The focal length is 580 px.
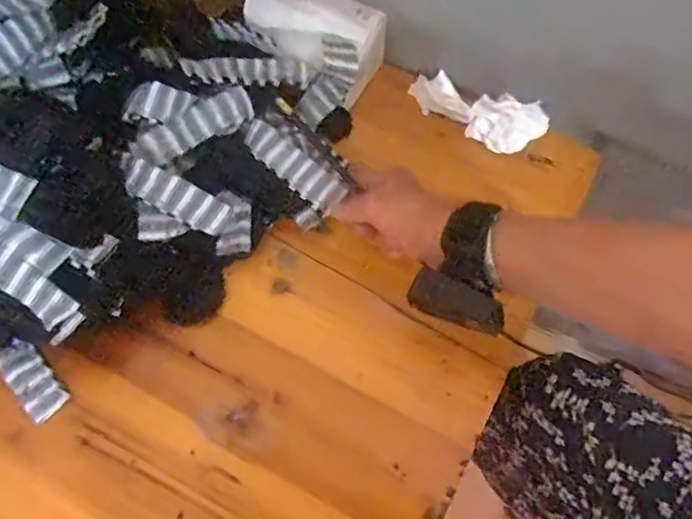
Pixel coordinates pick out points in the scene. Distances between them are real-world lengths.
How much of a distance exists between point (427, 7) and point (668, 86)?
24.3 centimetres

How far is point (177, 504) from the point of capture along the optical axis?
0.459 m

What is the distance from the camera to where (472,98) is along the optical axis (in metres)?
0.645

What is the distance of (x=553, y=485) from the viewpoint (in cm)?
52.6

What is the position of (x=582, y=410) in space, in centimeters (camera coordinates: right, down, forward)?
(20.6, 13.2, 50.0)

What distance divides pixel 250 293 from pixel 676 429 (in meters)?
0.384

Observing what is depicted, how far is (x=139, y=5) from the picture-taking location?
55.8 cm

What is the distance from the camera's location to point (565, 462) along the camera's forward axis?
503 mm

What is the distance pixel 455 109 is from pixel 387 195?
0.582 feet

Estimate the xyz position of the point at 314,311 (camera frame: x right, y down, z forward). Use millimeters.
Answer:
(-29, 48, 530)

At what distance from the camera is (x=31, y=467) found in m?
0.465

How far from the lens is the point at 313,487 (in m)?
0.469

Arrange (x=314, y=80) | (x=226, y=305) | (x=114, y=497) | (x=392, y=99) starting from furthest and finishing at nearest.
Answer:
(x=392, y=99) → (x=314, y=80) → (x=226, y=305) → (x=114, y=497)

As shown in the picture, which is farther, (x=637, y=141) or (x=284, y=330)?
(x=637, y=141)

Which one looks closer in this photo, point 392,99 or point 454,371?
point 454,371

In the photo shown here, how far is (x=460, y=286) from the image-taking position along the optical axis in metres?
0.428

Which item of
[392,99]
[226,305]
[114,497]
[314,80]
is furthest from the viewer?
[392,99]

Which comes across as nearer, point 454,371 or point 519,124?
point 454,371

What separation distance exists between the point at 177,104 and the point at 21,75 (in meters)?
0.134

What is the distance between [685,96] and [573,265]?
0.259 m

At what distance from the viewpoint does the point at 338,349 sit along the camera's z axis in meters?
0.516

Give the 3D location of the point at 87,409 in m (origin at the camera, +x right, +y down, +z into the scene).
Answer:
(-0.219, 0.127, 0.487)

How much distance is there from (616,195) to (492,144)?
0.156 m
